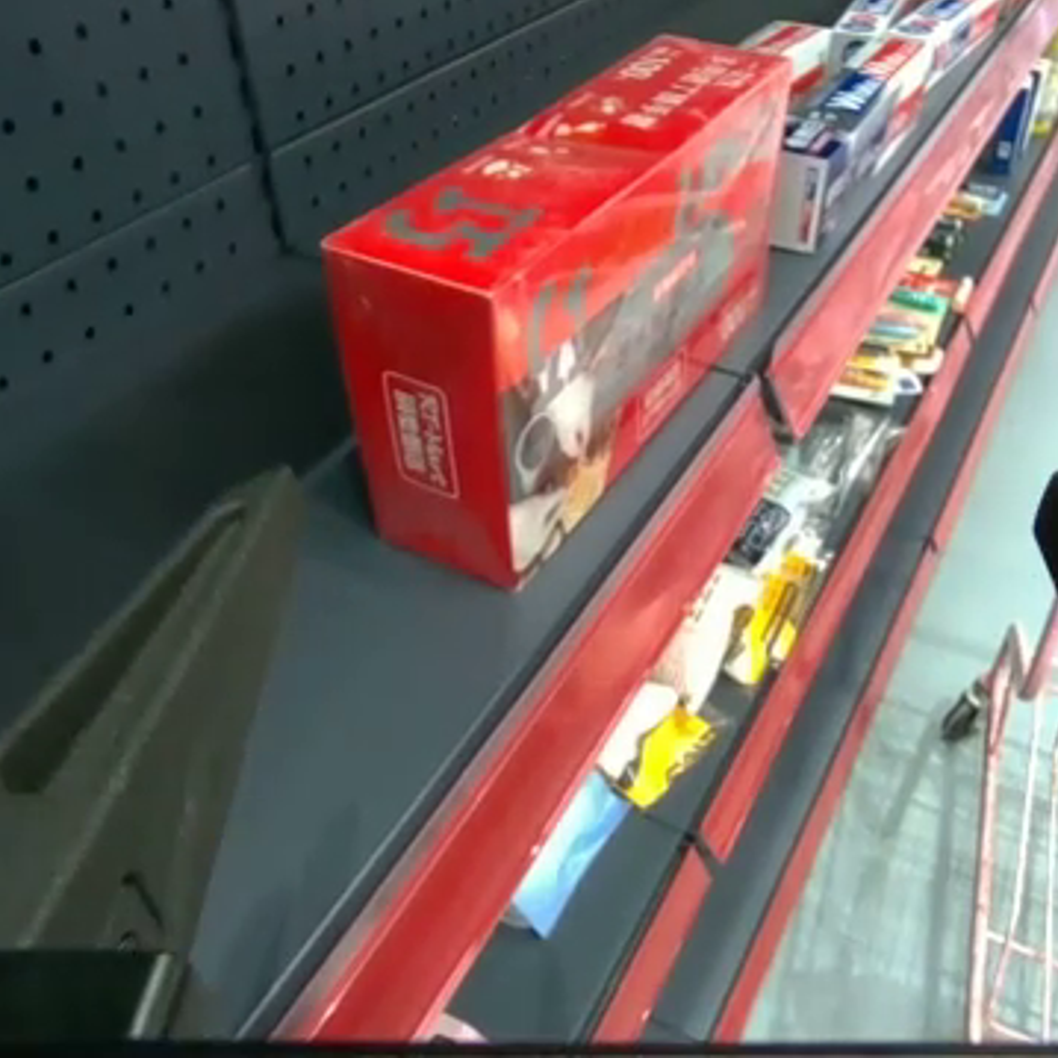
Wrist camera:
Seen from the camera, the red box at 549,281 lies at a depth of 29.7 cm.
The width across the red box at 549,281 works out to 13.2 cm.
